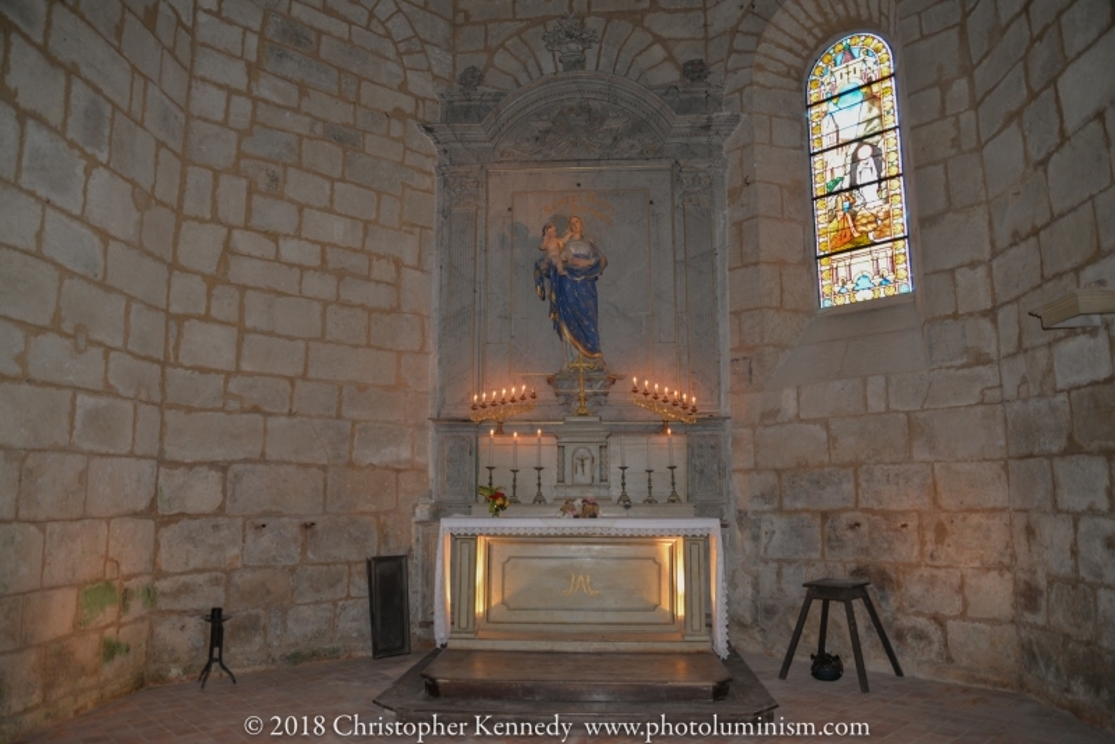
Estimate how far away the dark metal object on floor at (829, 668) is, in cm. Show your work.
Endpoints: (810, 667), (843, 667)
True span ≈ 24.3 cm
Span in the image = 843 − 810 = 33 px
Focal length ≈ 810 px
Distance from the camera = focal length × true span ÷ span in the image = 810 × 24.3 ÷ 33 = 596.5 cm
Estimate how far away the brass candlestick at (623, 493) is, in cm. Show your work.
Endpoints: (625, 465), (625, 508)
True span ≈ 38.1 cm
Span in the image = 508 − 465 = 43 px
Distance from the camera = focal length × true span ÷ span in the image = 810 × 38.1 ÷ 43 = 717.7 cm
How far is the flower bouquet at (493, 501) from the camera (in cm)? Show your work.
Endpoints: (481, 485), (498, 516)
True span ≈ 28.8 cm
Span in the image = √((498 − 481)² + (516 − 485)²) = 35 px
Distance from the camera = focal length × true span ÷ span in the image = 810 × 28.8 ÷ 35 = 666.5 cm
